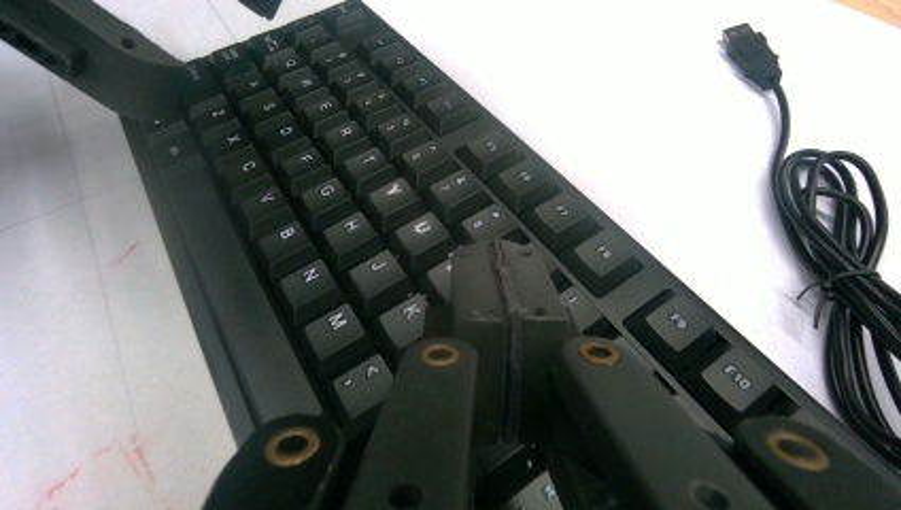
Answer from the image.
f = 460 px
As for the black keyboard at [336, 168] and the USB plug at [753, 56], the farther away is the USB plug.
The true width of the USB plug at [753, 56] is 1.6 cm.
